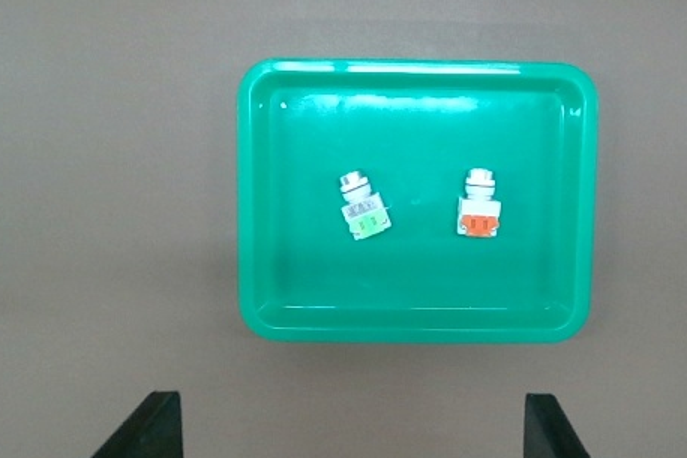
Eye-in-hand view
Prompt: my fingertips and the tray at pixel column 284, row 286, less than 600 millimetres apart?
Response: yes

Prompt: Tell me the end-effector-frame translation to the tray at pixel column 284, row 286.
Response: left: 96 millimetres; down: 70 millimetres; forward: 401 millimetres

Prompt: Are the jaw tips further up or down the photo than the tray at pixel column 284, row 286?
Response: down

